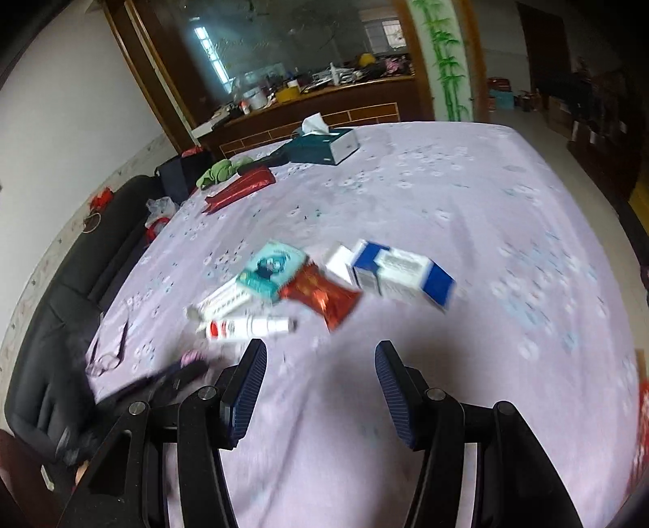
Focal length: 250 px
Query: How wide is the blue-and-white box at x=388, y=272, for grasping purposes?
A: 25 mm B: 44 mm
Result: B
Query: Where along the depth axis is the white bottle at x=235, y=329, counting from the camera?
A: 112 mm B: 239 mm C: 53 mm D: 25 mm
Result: B
